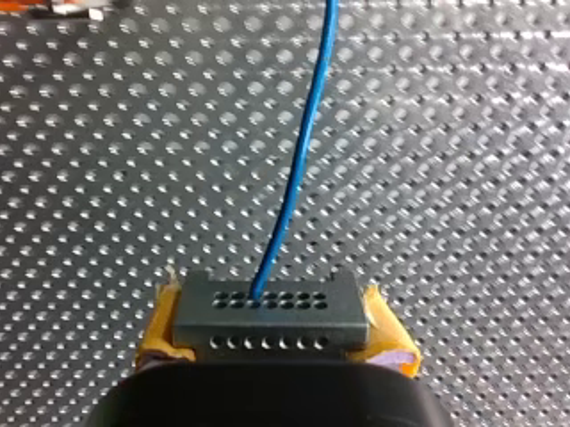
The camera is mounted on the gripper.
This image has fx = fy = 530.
**The spot at x=57, y=162 is less than 30 inches from camera, true? Return a boolean.**
true

**How far into the scene is the spot at x=442, y=52, counting from the camera?**
14.3 inches

**Need depth of the spot at x=376, y=157 from the camera.**
15.3 inches

**What depth would a depth sensor at the camera report for the spot at x=221, y=242?**
16.2 inches

